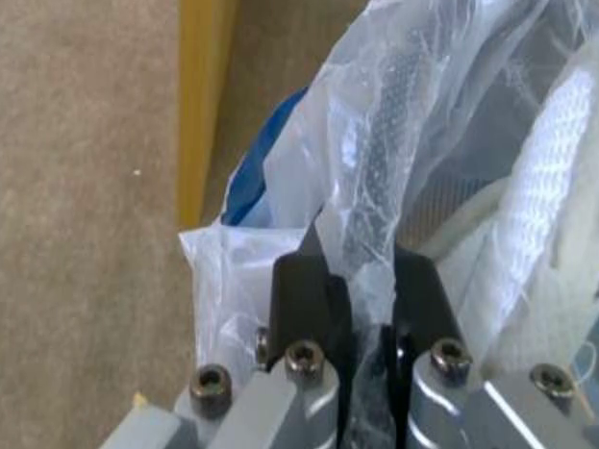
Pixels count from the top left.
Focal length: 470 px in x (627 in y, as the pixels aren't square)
A string stretched from the point at x=149, y=375 to the point at x=341, y=7 would measure fifty-two centimetres.
The point at x=341, y=7 is farther from the camera than the point at x=149, y=375 by thirty centimetres.
The direct distance between the point at x=114, y=38 and the point at x=183, y=192 works out to twenty-four centimetres.
The depth of the point at x=183, y=192 is forty-nine centimetres.
